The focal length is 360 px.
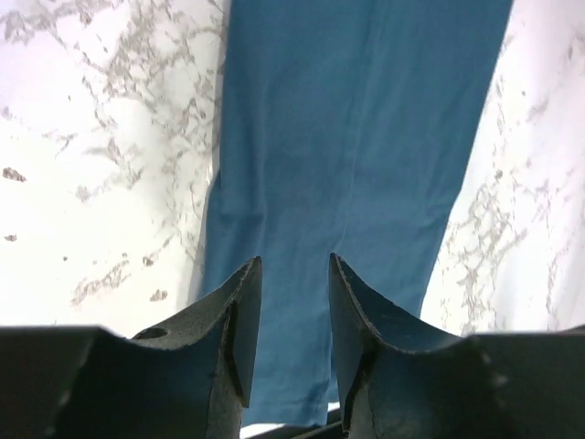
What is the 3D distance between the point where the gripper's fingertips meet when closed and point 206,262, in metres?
0.109

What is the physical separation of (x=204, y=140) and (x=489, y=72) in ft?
0.861

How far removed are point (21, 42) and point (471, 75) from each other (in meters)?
0.318

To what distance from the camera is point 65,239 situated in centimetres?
20.0

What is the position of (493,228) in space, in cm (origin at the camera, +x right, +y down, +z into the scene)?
(21.1, 0.8, 38.4)

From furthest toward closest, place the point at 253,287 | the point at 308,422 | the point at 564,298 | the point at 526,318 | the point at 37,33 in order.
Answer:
the point at 564,298
the point at 526,318
the point at 308,422
the point at 37,33
the point at 253,287

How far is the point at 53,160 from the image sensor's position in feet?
0.618

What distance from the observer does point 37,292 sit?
20.0 centimetres

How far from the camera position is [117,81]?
0.633 feet

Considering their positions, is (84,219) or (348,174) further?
(348,174)

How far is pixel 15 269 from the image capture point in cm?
19.2

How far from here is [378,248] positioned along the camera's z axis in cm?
30.5

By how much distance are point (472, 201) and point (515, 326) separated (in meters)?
0.216

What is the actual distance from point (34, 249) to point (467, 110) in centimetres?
34.0

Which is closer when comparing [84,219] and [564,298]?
[84,219]

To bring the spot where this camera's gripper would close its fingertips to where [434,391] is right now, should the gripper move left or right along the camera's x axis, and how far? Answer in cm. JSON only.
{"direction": "right", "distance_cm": 1.8}

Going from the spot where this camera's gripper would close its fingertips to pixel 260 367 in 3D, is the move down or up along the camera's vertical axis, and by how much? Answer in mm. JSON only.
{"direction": "down", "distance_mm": 92}

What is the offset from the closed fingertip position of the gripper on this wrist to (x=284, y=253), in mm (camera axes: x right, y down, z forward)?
(-8, 5, 107)

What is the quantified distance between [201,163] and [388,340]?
183 millimetres

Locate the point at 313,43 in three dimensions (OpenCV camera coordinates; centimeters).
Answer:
(1.1, -11.6, 23.3)

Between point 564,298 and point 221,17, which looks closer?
point 221,17

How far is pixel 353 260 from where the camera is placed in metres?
0.293

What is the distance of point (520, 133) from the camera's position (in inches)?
14.39

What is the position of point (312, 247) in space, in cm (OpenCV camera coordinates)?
(1.1, 2.0, 26.8)

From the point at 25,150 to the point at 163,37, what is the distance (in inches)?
3.70

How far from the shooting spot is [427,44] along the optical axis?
0.916 ft

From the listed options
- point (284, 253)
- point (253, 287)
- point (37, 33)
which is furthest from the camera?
point (284, 253)
